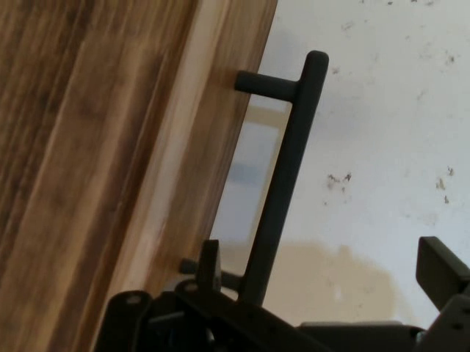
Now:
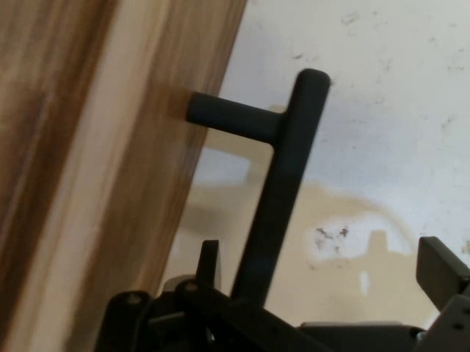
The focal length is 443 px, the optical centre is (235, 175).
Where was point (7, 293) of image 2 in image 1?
[140, 169]
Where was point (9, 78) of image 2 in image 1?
[143, 48]
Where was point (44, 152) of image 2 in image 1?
[161, 89]
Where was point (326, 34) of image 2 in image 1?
[330, 37]
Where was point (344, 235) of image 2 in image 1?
[348, 179]
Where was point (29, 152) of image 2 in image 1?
[153, 87]
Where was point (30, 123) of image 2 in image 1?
[154, 72]
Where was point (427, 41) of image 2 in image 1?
[404, 38]
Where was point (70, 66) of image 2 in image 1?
[175, 41]
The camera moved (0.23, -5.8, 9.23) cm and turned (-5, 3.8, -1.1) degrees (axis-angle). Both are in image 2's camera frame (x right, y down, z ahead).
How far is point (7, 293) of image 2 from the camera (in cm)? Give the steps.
In image 1: (140, 169)
Lens distortion: small
Corrected for the turn = (140, 169) rotated by (5, -3.8, 1.1) degrees = (109, 128)
Shift in y = 128 - 293 = -165 px
Pixels from centre = 128 - 175 = -47 px
Depth = (focal length * move down - pixels from centre * move ahead) / shift = (443 * (-5.8) - (-47) * 9.23) / (-165) = (-2569.4 - (-433.81)) / (-165) = -2135.59 / (-165) = 12.9 cm
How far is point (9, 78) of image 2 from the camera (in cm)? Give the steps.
In image 1: (143, 48)
Lens distortion: small
Corrected for the turn = (143, 48) rotated by (5, -3.8, 1.1) degrees = (112, 0)
Shift in x = 112 - 9 = 103 px
Pixels from centre = 112 - 235 = -123 px
Depth = (focal length * move right - pixels from centre * move ahead) / shift = (443 * 0.23 - (-123) * 9.23) / 103 = (101.89 - (-1135.29)) / 103 = 1237.18 / 103 = 12.0 cm
